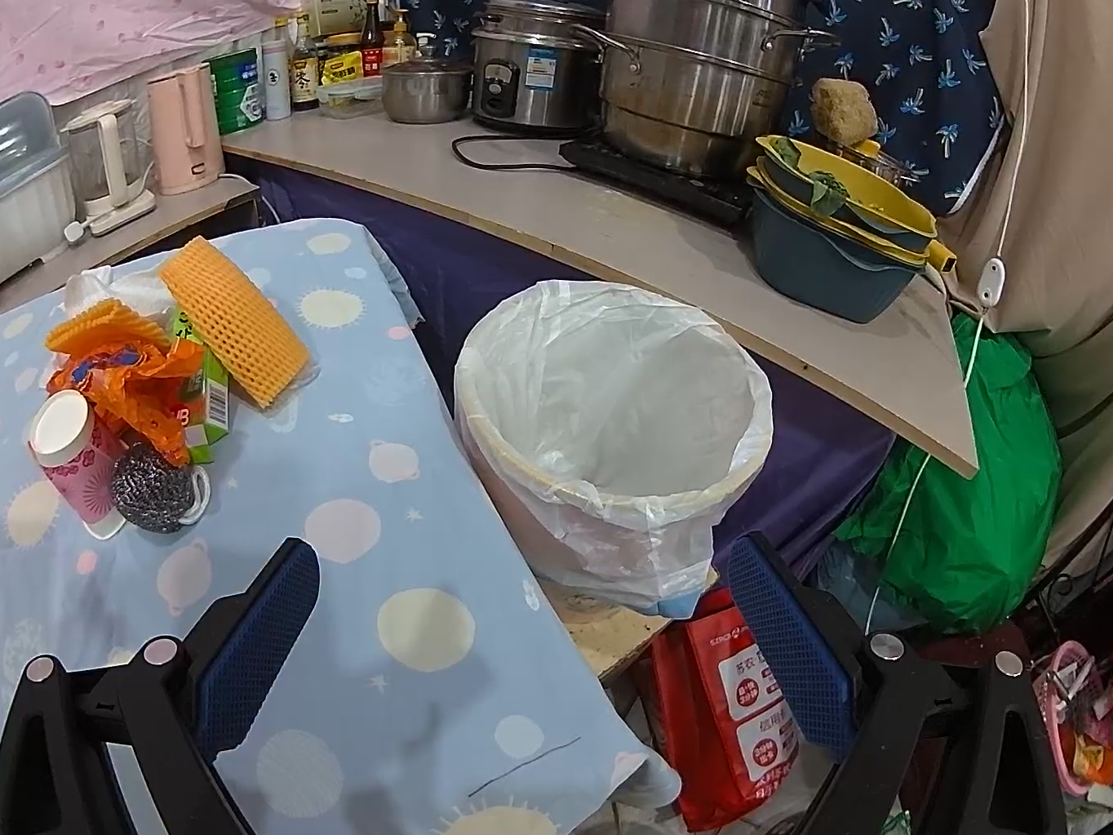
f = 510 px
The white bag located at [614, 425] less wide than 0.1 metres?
no

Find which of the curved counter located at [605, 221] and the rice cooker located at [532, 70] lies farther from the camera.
the rice cooker

